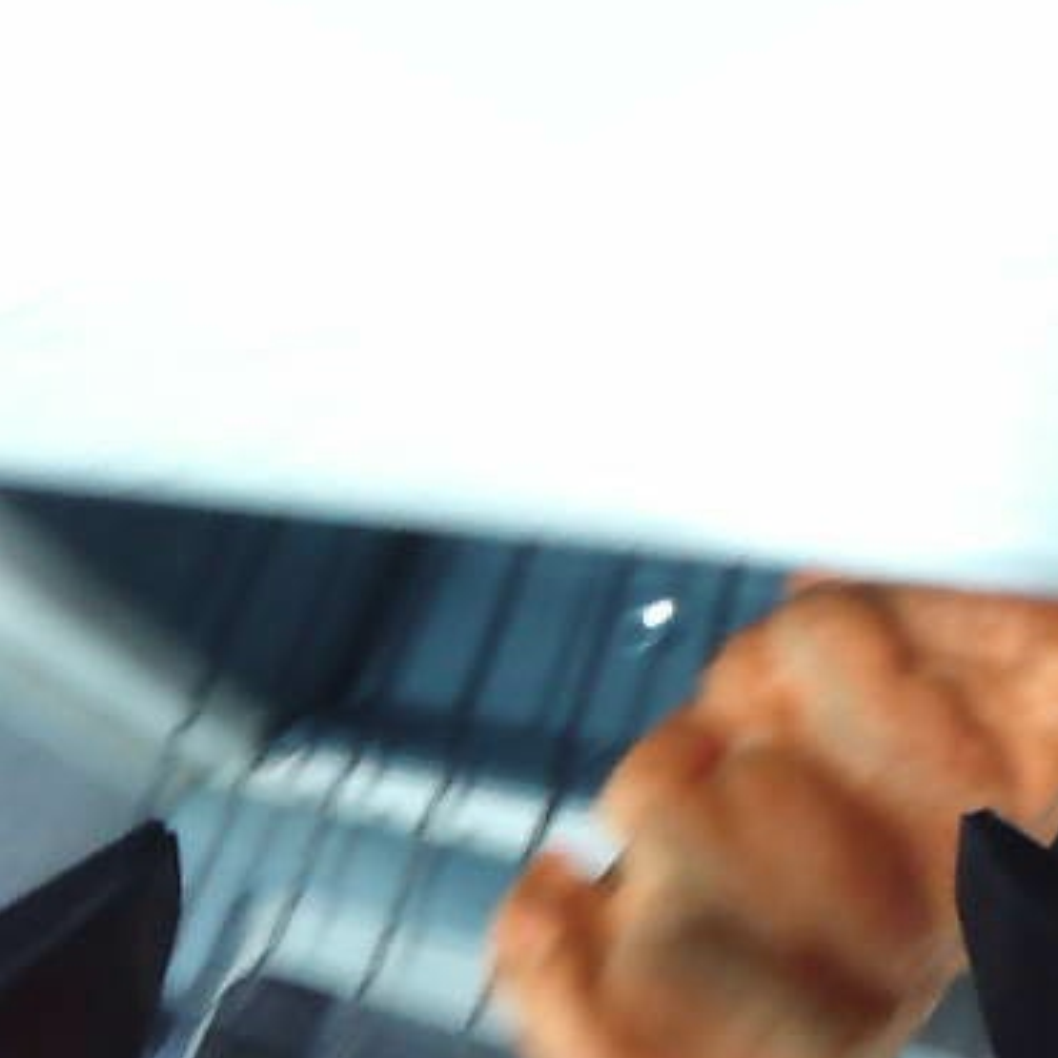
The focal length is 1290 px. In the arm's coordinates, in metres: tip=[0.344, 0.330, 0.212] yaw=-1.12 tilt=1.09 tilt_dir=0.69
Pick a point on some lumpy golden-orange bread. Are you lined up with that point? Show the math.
Lumpy golden-orange bread: pixel (710, 996)
Going straight down, the gripper lands at: (761, 1053)
Gap right in the picture ~ -0.005 m
Gap up in the picture ~ 0.007 m
Picture right, in the arm's axes = (cos(yaw), sin(yaw)) = (cos(-1.12), sin(-1.12)) = (0.436, -0.900)
Picture up, in the arm's axes = (-sin(yaw), cos(yaw)) = (0.900, 0.436)
Move = gap right * picture right + gap up * picture up = -0.005 * (0.436, -0.900) + 0.007 * (0.900, 0.436) = (0.004, 0.008) m
New position = tip + move = (0.344, 0.330) + (0.004, 0.008) = (0.348, 0.338) m
Distance to move = sqrt(0.004**2 + 0.008**2) = 0.009 m
Lined up (within 0.02 m)? 0.009 < 0.02, so yes
